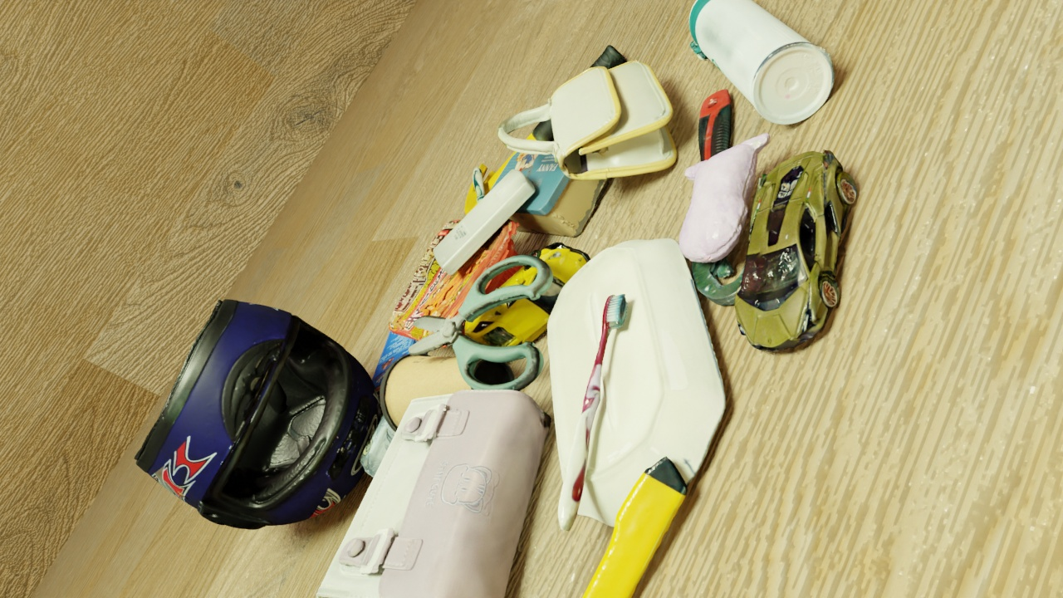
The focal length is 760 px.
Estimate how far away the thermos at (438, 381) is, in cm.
77.2
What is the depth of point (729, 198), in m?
0.583
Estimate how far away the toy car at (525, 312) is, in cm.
75.3
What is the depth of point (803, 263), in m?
0.510
